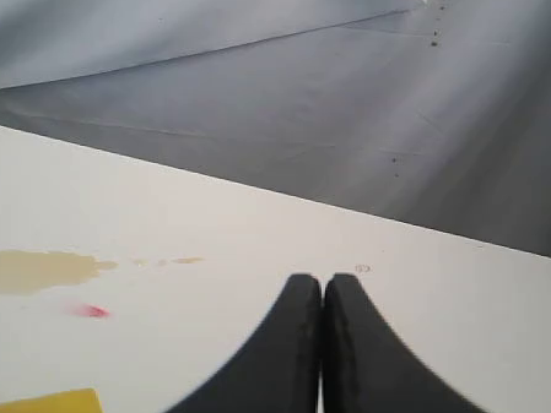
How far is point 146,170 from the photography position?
27.61 inches

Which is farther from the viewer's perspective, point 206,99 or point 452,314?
point 206,99

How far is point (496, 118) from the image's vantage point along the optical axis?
1220mm

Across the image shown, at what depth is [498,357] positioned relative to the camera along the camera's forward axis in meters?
0.512

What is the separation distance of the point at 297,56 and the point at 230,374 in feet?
3.867

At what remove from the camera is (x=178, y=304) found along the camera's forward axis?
49.1 centimetres

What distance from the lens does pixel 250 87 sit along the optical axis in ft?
4.083

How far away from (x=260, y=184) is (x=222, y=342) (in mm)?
869

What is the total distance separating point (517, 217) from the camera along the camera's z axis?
4.271 ft

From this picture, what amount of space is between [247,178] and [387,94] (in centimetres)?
34.8

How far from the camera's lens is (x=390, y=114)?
48.76 inches

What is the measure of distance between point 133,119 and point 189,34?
0.723 feet

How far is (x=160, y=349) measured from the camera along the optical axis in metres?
0.442

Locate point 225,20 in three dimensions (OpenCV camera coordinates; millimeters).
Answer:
(-99, -369, 1193)

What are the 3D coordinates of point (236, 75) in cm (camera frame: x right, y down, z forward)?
(-8.0, -27.0, 123.8)

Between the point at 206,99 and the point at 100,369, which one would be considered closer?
the point at 100,369

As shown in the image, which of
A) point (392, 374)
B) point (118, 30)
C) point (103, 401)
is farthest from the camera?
point (118, 30)

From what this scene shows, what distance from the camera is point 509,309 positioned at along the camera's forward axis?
1.915ft

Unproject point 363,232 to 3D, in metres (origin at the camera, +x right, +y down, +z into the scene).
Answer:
(0.099, 0.029, 0.670)

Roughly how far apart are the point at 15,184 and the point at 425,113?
85.1cm

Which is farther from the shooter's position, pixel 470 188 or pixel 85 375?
pixel 470 188

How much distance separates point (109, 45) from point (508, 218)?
0.916 metres

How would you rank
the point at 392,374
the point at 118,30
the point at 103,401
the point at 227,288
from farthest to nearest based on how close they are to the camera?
the point at 118,30
the point at 227,288
the point at 103,401
the point at 392,374
